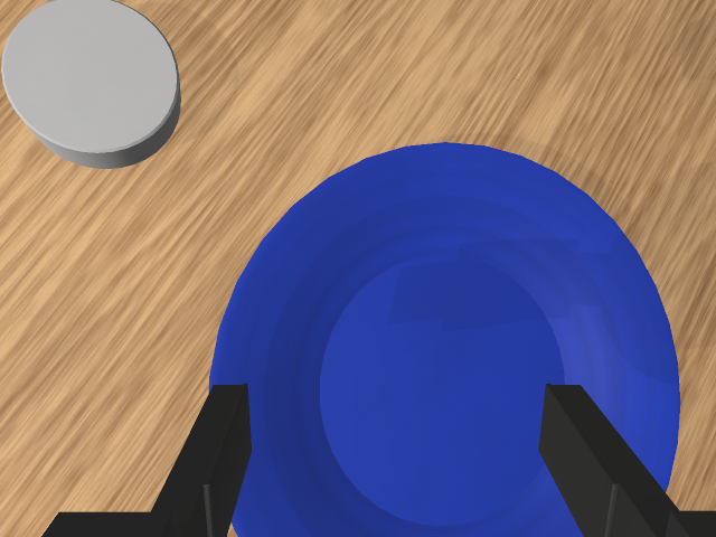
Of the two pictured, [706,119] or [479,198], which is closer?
[479,198]

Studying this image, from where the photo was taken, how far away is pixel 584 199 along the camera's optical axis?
0.221 metres

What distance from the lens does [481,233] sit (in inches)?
8.79

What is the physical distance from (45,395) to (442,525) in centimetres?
14.7

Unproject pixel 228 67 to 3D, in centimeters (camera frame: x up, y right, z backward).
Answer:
(7.5, -4.8, -21.1)

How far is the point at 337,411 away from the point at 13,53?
0.514ft

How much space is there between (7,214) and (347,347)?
0.405 ft

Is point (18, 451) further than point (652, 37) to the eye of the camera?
No

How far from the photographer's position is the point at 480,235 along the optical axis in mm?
223

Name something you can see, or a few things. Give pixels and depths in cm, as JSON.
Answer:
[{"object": "cylinder", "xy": [93, 82], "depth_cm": 17.8}, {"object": "plate", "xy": [437, 348], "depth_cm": 21.8}]

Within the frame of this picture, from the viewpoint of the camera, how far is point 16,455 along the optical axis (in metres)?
0.180

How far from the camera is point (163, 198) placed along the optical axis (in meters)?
0.200

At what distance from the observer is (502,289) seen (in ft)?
0.748

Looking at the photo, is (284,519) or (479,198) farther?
(479,198)

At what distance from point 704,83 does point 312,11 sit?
0.635 ft

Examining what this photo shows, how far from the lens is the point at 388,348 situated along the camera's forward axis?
213 mm

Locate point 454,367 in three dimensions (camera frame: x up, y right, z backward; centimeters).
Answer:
(-3.9, 3.8, -21.9)

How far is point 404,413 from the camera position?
212 mm
